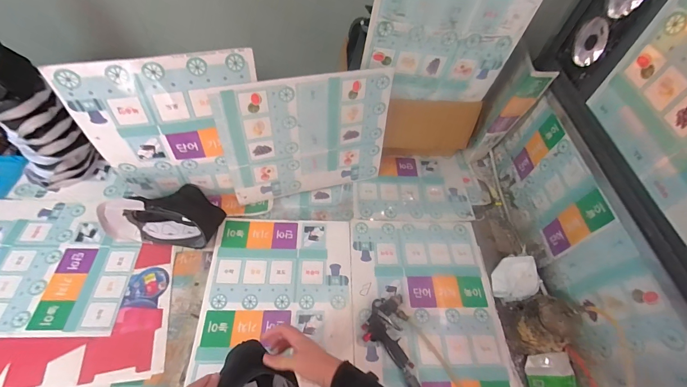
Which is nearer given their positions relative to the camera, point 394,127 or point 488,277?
point 488,277

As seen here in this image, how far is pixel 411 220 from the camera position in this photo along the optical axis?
3.355 feet

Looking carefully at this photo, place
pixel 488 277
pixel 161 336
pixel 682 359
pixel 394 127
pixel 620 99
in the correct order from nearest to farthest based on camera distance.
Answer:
pixel 682 359, pixel 620 99, pixel 161 336, pixel 488 277, pixel 394 127

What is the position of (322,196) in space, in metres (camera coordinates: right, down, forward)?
(-0.070, 0.008, 1.058)

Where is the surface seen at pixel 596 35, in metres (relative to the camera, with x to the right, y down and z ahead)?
(0.619, -0.386, 0.779)

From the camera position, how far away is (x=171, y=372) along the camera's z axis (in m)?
0.751

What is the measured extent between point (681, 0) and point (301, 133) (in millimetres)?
813

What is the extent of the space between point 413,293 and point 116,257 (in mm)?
839

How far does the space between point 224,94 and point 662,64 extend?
91.0 cm

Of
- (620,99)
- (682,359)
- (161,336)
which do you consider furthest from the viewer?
(161,336)

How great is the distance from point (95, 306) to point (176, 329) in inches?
9.03

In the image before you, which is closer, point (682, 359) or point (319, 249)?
point (682, 359)

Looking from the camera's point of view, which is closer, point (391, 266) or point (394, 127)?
point (391, 266)

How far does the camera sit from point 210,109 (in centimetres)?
75.1

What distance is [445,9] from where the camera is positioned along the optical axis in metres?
0.750

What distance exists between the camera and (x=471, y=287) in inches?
36.09

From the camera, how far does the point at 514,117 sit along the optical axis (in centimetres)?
100.1

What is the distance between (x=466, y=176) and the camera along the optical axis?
114.7 cm

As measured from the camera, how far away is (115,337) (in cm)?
78.5

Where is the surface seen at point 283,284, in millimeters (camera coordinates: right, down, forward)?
(-165, 250, 877)

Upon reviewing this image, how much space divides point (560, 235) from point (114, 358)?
118.9 cm

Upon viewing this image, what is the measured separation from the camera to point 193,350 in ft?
2.545

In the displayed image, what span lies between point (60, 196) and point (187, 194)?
1.477 feet
